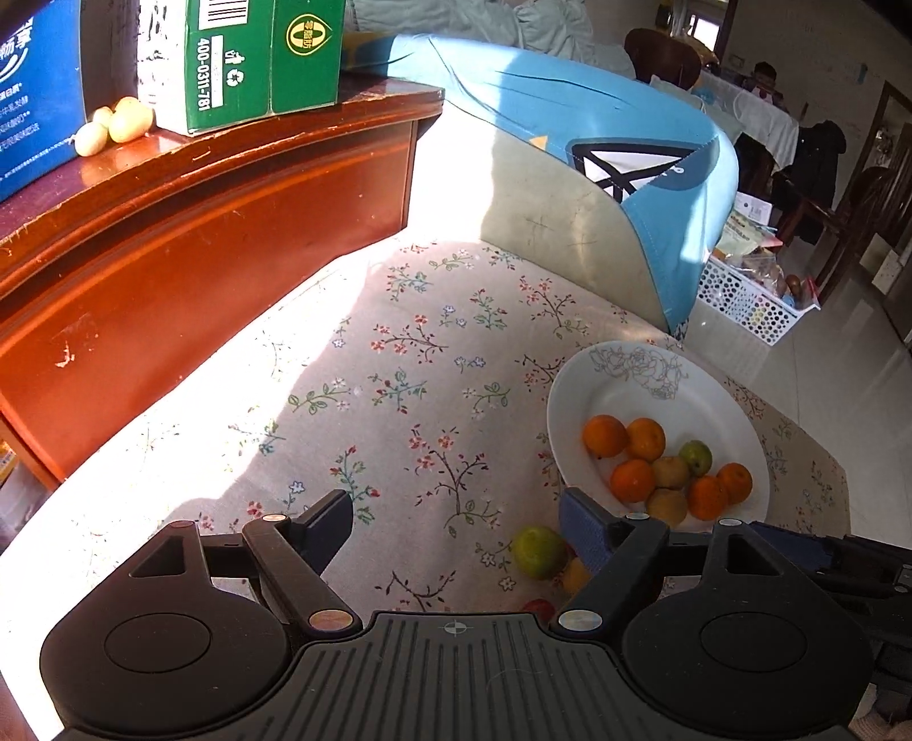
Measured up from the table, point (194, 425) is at 0 mm.
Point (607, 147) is 151 mm above the table.
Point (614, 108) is 189 mm above the table.
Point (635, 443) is 24 mm above the table.
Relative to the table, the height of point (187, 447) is 0 mm.
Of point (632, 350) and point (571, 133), point (571, 133) is higher.
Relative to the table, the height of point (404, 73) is 167 mm.
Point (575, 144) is 143 mm above the table.
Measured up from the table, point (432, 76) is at 169 mm.
